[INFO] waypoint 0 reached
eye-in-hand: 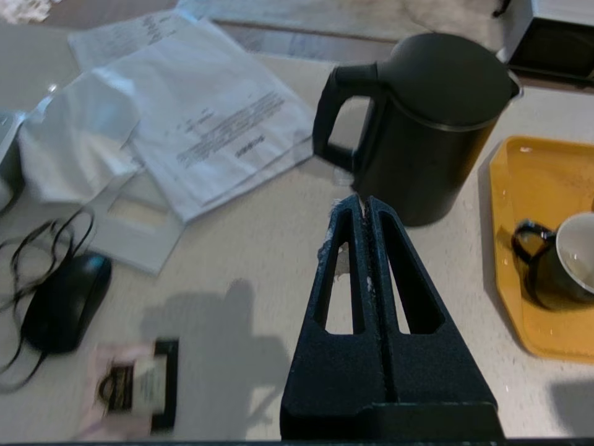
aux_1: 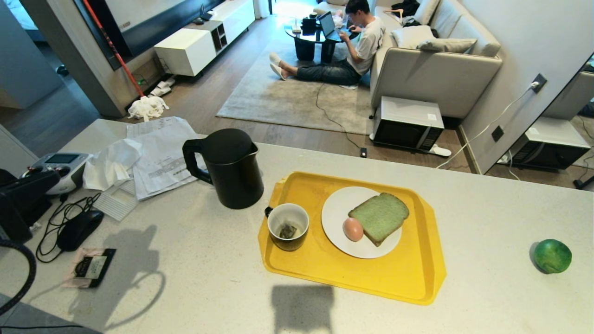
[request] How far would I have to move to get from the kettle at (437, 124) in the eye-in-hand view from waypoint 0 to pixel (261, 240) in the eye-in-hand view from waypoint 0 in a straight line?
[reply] I get 0.254 metres.
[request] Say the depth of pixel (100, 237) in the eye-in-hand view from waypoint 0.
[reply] About 0.502 metres from the camera.
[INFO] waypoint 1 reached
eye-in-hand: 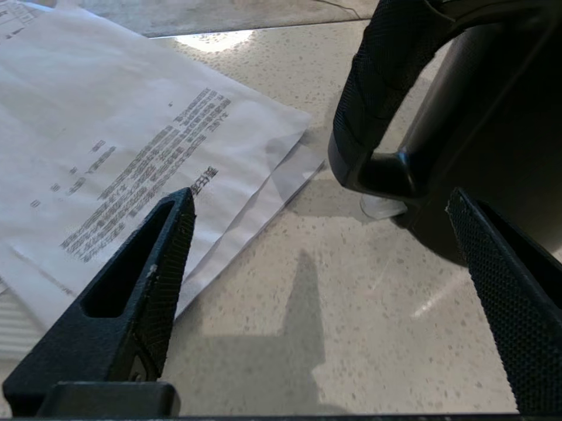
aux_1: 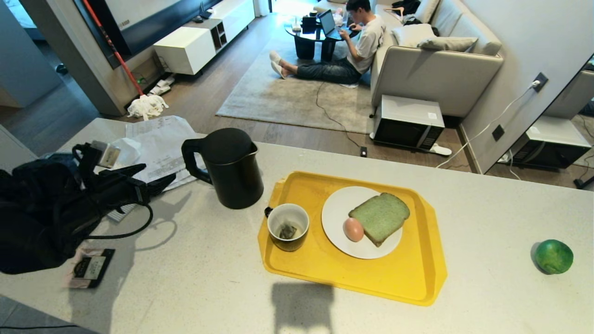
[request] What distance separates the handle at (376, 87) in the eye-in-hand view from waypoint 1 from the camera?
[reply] I'd estimate 0.151 metres.
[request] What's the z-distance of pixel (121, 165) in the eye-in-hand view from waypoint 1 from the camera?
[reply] The camera is 0.306 metres from pixel (121, 165) in the eye-in-hand view from waypoint 1.
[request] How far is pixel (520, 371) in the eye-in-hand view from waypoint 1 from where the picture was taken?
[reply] Depth: 0.087 metres.
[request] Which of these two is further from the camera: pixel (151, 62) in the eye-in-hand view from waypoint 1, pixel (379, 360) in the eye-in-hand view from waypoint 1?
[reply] That would be pixel (151, 62) in the eye-in-hand view from waypoint 1.
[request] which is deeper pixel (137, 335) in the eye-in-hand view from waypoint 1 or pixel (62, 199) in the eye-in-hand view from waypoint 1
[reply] Farther: pixel (62, 199) in the eye-in-hand view from waypoint 1
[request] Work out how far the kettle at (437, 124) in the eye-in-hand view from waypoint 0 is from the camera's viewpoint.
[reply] 0.347 metres, roughly.
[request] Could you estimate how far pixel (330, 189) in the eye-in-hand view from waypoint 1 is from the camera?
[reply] 0.304 metres, roughly.
